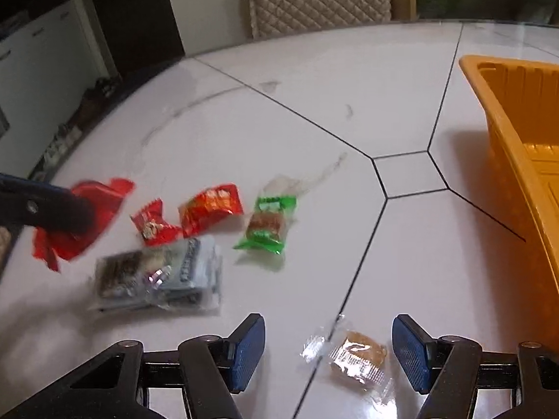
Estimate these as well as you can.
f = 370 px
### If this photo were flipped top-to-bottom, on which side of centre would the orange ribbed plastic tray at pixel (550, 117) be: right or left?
right

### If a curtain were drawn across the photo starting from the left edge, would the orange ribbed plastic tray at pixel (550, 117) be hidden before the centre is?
no

